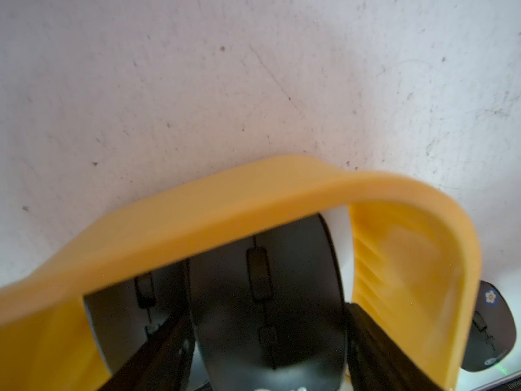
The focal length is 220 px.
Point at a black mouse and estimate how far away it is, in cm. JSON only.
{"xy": [292, 270], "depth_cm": 7.5}
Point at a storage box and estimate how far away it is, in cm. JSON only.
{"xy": [258, 203], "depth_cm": 4.4}
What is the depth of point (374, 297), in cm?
12.6
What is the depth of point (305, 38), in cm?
9.1
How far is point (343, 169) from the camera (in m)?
0.12
